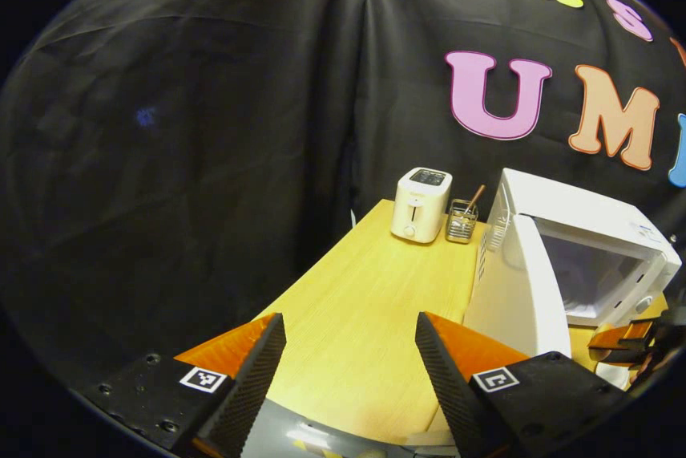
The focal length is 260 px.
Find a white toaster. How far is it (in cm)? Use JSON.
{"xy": [421, 204], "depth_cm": 57.7}
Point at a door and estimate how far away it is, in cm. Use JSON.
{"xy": [517, 292], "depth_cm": 20.2}
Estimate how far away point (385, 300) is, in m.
0.438
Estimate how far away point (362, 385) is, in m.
0.269
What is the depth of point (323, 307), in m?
0.409
